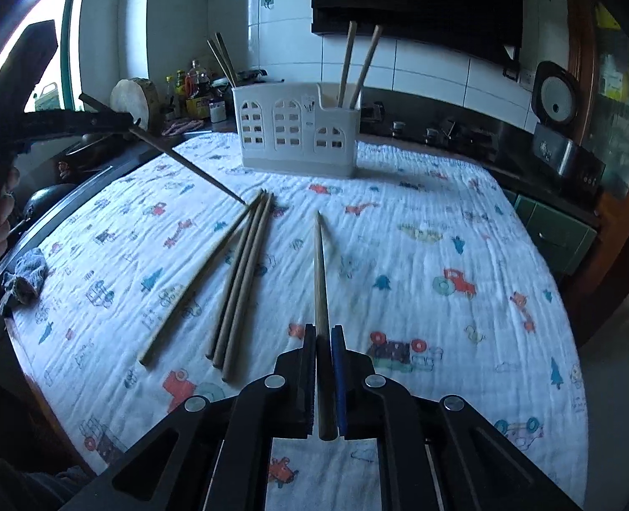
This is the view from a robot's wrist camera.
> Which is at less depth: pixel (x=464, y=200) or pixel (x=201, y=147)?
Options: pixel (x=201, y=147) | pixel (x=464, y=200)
pixel (x=464, y=200)
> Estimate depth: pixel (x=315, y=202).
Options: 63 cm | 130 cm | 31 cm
31 cm
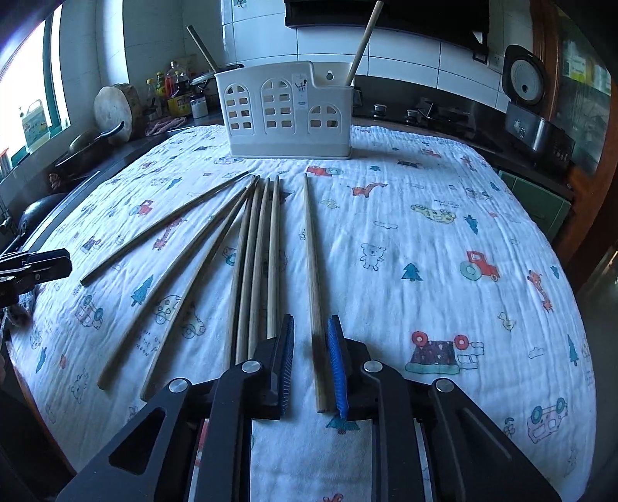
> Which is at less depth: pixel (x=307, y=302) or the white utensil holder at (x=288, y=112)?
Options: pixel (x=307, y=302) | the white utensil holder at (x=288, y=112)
pixel (x=307, y=302)
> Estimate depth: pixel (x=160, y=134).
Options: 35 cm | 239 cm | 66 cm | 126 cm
66 cm
